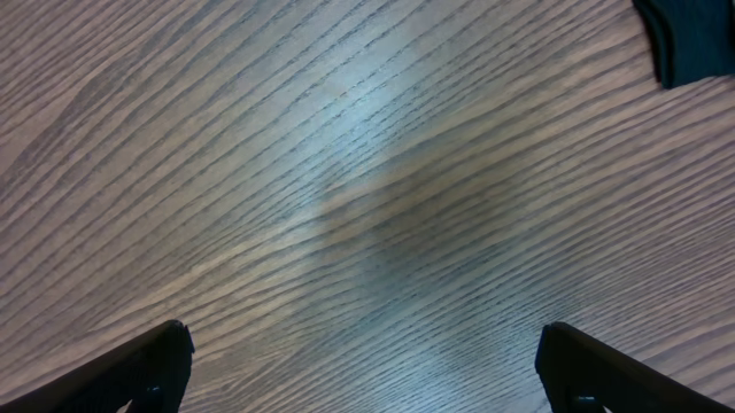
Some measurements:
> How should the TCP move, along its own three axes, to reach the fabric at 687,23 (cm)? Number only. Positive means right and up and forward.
14.8, 7.7, 11.9
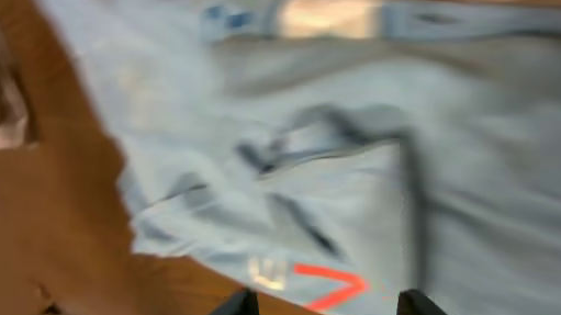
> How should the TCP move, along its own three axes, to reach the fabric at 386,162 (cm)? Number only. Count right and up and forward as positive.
2.7, 0.9, 8.0
